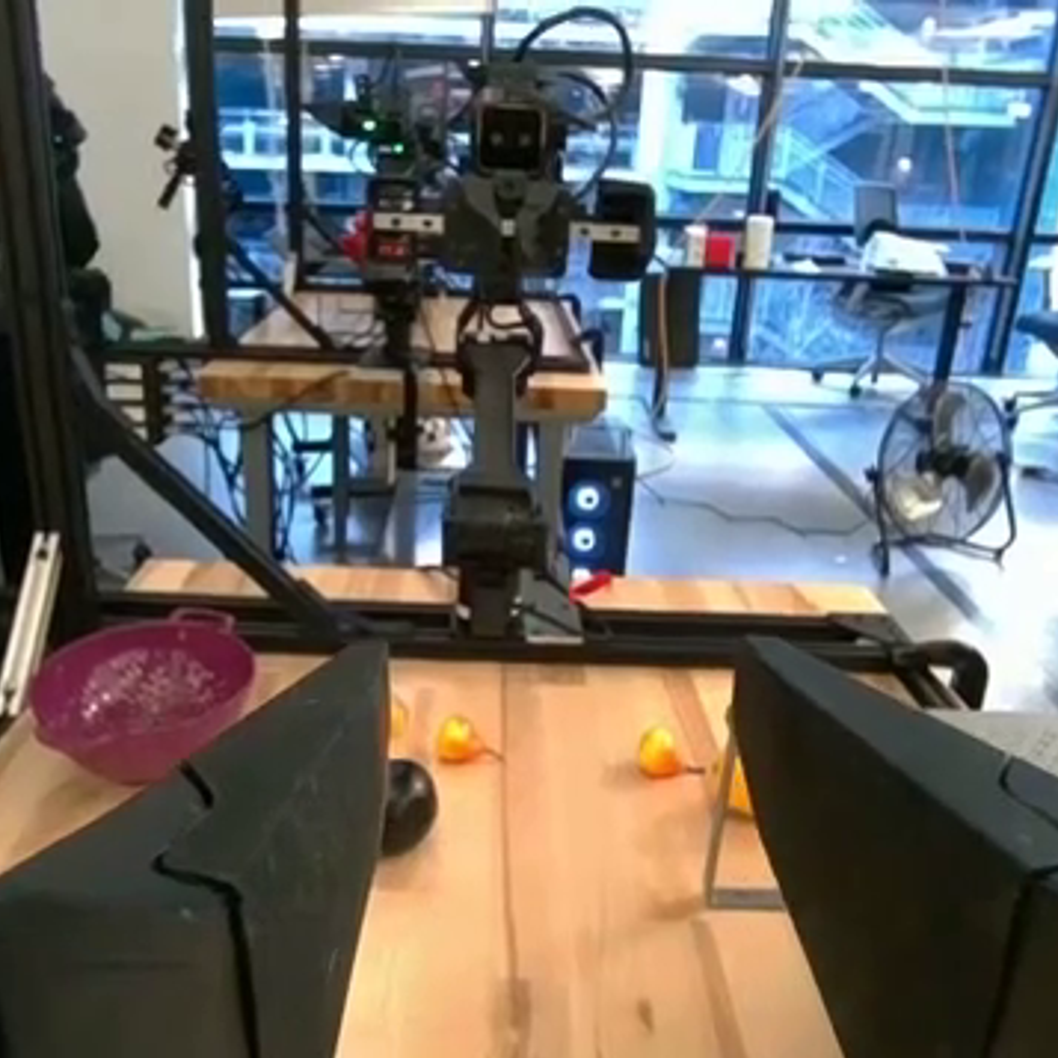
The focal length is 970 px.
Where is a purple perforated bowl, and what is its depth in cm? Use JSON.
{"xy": [137, 694], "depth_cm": 70.2}
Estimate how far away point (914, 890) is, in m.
0.072
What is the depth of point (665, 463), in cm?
404.8
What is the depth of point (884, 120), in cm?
452.0
